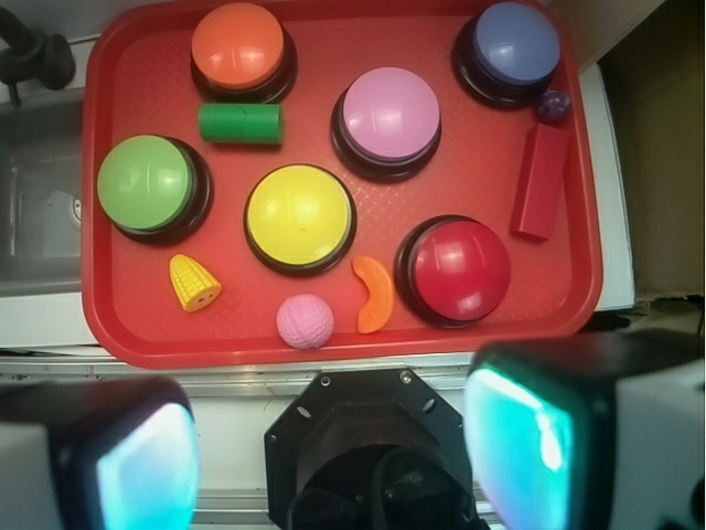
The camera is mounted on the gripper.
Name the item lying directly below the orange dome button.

a green cylinder

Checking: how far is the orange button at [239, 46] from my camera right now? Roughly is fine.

It's 26 centimeters away.

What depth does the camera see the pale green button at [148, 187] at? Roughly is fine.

26 centimeters from the camera.

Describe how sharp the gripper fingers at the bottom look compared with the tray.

blurry, while the tray is sharper

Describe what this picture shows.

A robot gripper's view from above of a tray holding six colourful dome buttons and several small objects, with a sink partly visible at the left.

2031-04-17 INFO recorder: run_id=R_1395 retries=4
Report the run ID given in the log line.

R_1395

